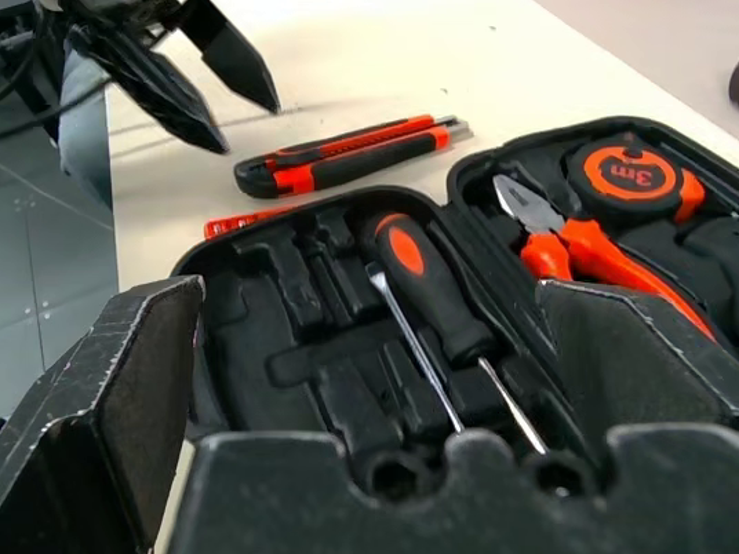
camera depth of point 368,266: 27.4 centimetres
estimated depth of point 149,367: 6.9 centimetres
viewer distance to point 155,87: 28.0 centimetres
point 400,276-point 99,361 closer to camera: Point 99,361
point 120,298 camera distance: 7.9 centimetres
